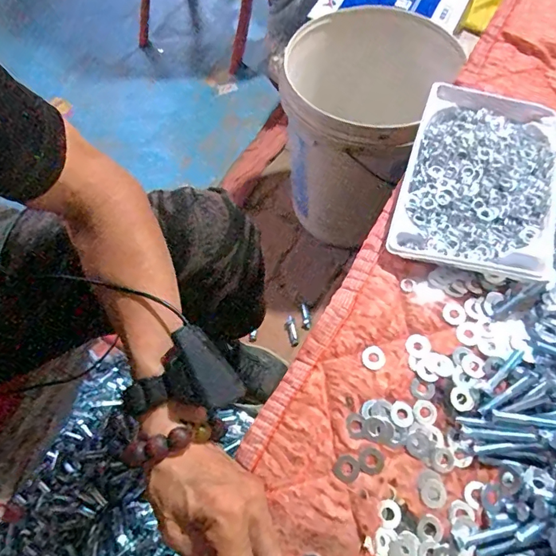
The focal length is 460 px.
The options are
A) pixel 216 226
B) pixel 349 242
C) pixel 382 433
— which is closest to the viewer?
pixel 382 433

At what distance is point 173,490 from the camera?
334mm

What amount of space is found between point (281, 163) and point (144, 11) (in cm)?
59.4

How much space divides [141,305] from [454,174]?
1.134ft

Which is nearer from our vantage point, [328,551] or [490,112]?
[328,551]

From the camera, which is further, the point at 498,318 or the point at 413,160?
the point at 413,160

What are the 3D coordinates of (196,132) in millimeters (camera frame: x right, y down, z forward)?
(-215, -386, 1213)

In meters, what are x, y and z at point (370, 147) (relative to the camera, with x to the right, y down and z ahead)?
(0.141, -0.199, 0.695)

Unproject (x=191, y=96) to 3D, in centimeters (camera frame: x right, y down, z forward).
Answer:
(-22.9, -47.8, 120.3)

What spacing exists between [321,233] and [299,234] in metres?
0.055

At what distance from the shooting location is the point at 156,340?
0.373 meters

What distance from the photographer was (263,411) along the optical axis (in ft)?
1.363

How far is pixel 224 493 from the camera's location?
1.076 feet

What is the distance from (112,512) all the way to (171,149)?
87.9 cm

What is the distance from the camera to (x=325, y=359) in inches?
16.98

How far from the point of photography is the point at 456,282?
461 millimetres

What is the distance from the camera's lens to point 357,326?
1.443 ft

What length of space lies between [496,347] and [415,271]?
10.4 centimetres

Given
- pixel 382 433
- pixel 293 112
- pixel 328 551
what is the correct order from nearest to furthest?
pixel 328 551
pixel 382 433
pixel 293 112

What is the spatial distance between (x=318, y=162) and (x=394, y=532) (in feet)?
2.114

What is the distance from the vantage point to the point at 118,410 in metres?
0.804

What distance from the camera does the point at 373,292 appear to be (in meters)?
0.456
